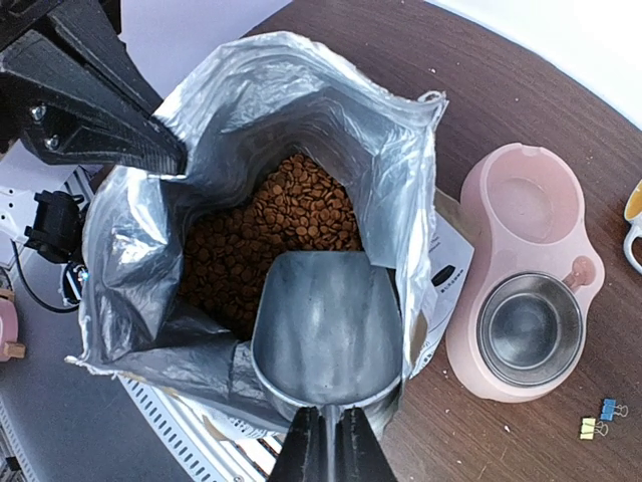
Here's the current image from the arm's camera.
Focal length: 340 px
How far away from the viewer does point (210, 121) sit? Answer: 114 millimetres or so.
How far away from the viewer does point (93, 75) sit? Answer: 87 millimetres or so.
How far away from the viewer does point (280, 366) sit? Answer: 118 millimetres or so.
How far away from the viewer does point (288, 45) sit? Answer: 101 millimetres or so.
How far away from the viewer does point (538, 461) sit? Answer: 280 millimetres or so.
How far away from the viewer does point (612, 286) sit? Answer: 326 millimetres or so.
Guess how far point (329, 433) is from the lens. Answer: Close to 80 millimetres.
